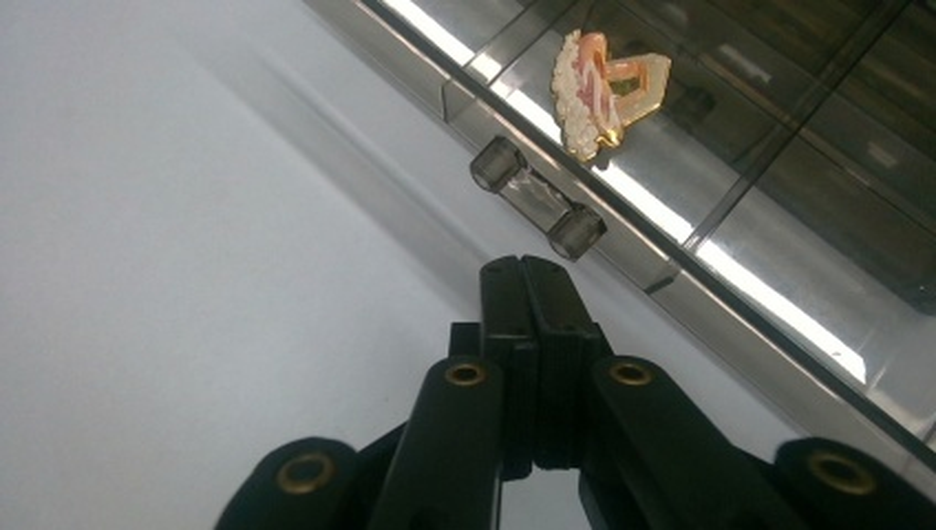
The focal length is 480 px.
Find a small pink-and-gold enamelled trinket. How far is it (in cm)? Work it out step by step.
Location: (610, 93)
Opposite edges: (552, 83), (645, 116)
Apparent size = √((645 - 552)² + (116 - 83)²) = 99 px
True size ≈ 2.7 cm
Depth = focal length × true size / apparent size = 480 × 2.7 / 99 = 13.1 cm
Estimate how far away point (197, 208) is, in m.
0.155
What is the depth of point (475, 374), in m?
0.070
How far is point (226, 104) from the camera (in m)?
0.167
